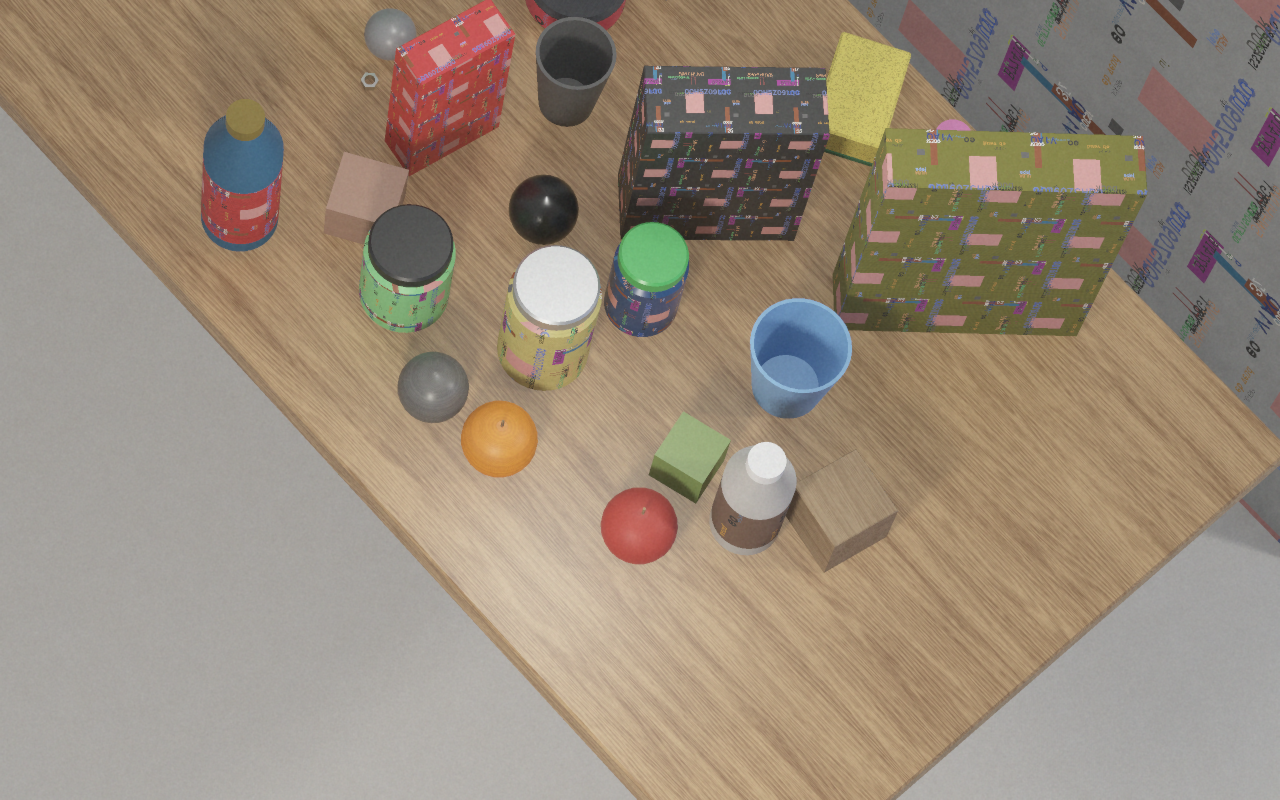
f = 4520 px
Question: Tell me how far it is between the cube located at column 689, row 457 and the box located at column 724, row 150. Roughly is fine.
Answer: approximately 24 cm

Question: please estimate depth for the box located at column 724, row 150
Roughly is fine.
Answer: approximately 352 cm

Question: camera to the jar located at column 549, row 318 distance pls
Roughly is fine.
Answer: approximately 350 cm

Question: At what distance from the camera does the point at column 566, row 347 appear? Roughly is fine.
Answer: approximately 353 cm

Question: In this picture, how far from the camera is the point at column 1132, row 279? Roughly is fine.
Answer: approximately 424 cm

